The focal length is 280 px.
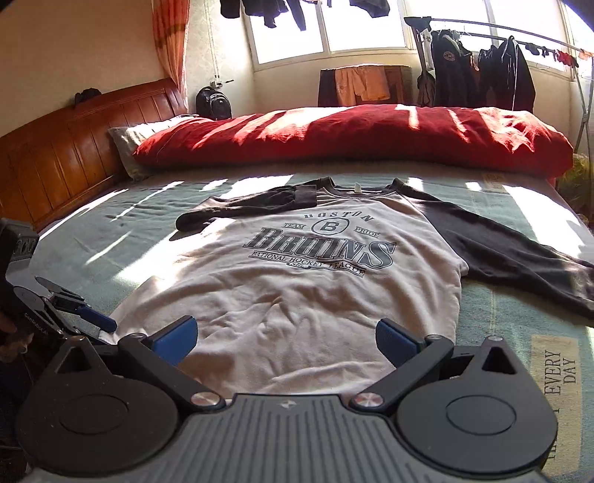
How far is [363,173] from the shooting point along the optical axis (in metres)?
0.691

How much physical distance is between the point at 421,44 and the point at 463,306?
2.007 m

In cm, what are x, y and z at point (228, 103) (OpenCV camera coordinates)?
(-49.2, -126.1, 201.9)

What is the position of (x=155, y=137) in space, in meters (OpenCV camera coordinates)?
(-0.720, -0.642, 1.282)

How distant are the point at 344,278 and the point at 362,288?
0.086ft

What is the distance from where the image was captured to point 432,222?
1.379 feet

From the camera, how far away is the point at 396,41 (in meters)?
1.772

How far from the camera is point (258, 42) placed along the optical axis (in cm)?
225.3

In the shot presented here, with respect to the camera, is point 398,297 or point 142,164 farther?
point 142,164

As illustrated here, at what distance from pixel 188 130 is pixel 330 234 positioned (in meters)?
1.100

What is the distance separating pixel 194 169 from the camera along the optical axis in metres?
1.116

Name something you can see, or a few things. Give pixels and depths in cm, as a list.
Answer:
- pillow (127,142): 124.8 cm
- wooden headboard (74,142): 105.5 cm
- green sheet (112,229): 67.3 cm
- rolled red duvet (353,138): 75.2 cm
- white sweatshirt (297,297): 31.7 cm

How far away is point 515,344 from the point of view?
0.673 feet

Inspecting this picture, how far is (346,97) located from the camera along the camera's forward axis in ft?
5.515

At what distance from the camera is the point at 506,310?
24.3 centimetres

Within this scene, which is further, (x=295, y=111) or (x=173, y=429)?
(x=295, y=111)

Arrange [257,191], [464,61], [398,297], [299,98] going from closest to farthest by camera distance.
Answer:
1. [398,297]
2. [257,191]
3. [464,61]
4. [299,98]

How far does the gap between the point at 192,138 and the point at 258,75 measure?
6.283ft
